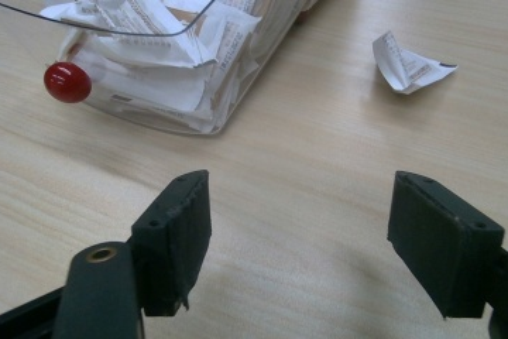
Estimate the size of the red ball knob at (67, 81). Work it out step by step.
Actual size ≈ 1.6 cm
Opposite edges: (67, 62), (67, 102)
Size in the image = 102 − 62 = 40 px
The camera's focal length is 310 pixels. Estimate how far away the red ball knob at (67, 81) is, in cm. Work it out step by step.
Depth = focal length × actual size / size in the image = 310 × 1.6 / 40 = 12.4 cm
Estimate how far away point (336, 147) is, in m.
0.153
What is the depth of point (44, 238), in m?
0.122
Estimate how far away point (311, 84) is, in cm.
18.4
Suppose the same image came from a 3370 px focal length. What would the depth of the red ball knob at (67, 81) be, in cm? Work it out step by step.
Depth = focal length × actual size / size in the image = 3370 × 1.6 / 40 = 134.8 cm
